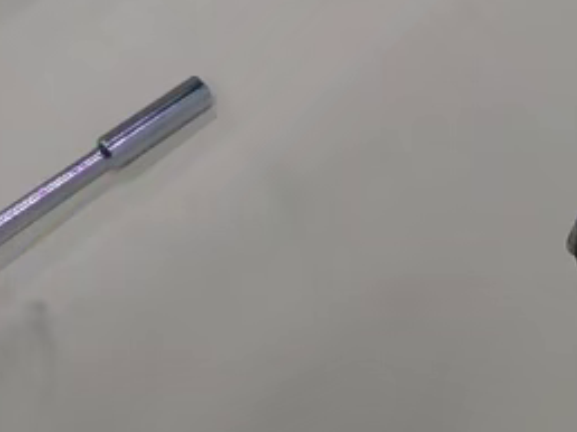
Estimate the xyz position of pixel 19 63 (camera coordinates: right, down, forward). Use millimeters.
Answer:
(-78, -44, 244)

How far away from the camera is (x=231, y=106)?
0.242 meters

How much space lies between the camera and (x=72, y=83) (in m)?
0.243

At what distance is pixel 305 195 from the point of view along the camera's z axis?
23.3 cm

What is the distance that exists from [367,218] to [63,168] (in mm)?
83

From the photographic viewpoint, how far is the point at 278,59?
248mm

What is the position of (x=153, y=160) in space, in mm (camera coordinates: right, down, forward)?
(-37, -15, 235)

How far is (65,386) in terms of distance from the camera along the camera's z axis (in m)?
0.212

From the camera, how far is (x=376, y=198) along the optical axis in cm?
23.3

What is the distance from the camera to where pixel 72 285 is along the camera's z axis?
221 millimetres

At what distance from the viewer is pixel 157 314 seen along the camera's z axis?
8.65 inches

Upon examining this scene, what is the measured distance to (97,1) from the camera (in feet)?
0.830

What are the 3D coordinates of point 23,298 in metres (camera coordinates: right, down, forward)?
(-0.068, 0.022, 0.220)
